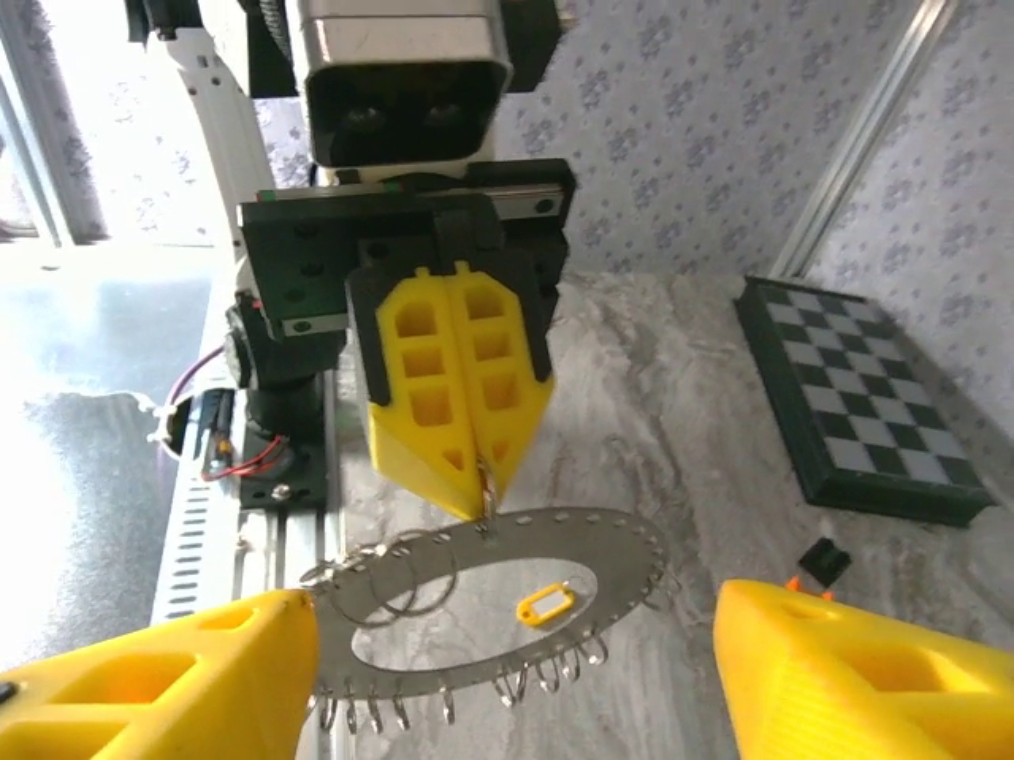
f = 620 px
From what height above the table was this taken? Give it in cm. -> around 44.8 cm
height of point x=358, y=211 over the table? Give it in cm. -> around 36.0 cm
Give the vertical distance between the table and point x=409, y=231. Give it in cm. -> around 35.4 cm
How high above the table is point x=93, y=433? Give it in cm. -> around 0.0 cm
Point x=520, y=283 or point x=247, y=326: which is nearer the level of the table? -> point x=247, y=326
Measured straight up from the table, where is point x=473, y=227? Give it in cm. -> around 36.0 cm
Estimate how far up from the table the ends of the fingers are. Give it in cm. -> around 36.0 cm
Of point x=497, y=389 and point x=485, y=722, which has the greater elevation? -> point x=497, y=389
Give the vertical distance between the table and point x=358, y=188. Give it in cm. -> around 35.9 cm
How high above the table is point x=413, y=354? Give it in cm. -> around 34.1 cm
